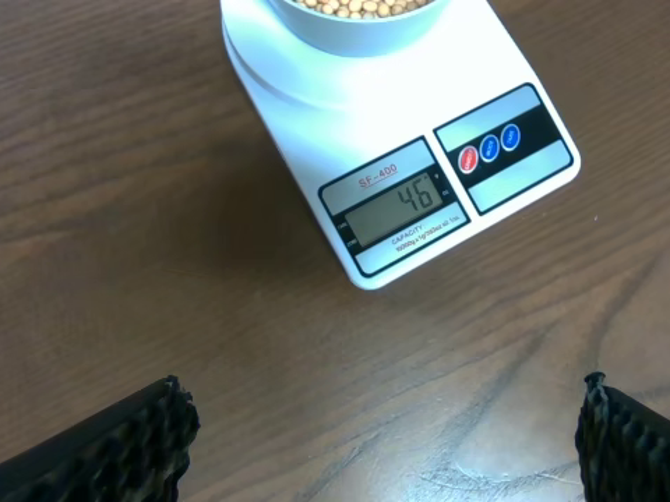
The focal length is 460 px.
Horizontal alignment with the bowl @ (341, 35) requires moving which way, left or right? Left.
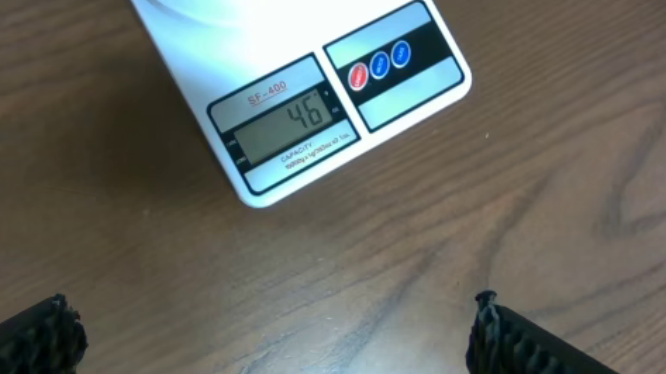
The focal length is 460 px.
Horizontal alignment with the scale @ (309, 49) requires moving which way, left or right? Right.
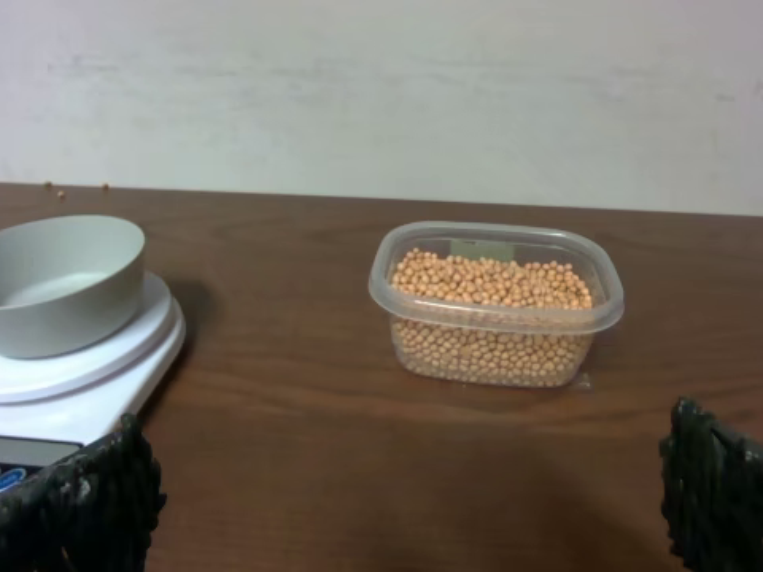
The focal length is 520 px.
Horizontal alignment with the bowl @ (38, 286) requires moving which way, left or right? Left.
